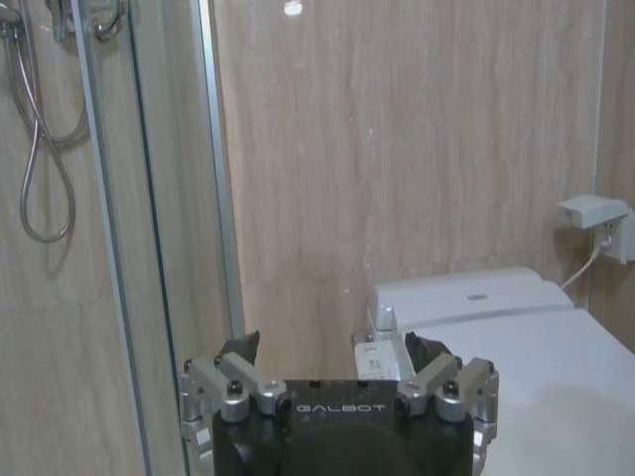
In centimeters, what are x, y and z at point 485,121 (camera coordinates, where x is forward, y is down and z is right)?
(91.0, -26.2, 46.6)

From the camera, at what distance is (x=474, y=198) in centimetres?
93.3

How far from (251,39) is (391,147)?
45.4 centimetres

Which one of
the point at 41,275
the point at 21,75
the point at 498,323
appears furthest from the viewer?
the point at 41,275

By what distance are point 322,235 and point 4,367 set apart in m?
0.983

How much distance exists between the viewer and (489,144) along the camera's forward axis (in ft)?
3.008

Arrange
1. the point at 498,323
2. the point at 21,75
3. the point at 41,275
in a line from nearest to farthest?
the point at 498,323
the point at 21,75
the point at 41,275

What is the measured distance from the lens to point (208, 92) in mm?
868

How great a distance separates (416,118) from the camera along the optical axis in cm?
90.7

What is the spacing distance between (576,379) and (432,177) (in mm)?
498

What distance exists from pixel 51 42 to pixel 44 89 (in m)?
0.098

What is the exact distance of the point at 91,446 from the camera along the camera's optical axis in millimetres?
982

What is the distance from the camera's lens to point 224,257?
0.911 m

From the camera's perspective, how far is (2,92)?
2.873 feet

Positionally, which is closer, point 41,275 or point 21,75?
point 21,75

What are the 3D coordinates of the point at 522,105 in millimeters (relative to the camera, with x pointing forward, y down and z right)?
(908, -296, 570)

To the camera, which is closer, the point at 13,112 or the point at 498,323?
the point at 498,323

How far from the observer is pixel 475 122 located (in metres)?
0.910

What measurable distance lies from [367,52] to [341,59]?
0.241ft

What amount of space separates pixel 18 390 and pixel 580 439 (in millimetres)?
1397

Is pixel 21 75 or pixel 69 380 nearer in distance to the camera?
pixel 21 75

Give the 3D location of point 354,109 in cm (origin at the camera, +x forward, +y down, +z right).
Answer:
(90.5, -28.4, 9.3)

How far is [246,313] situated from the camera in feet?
3.154
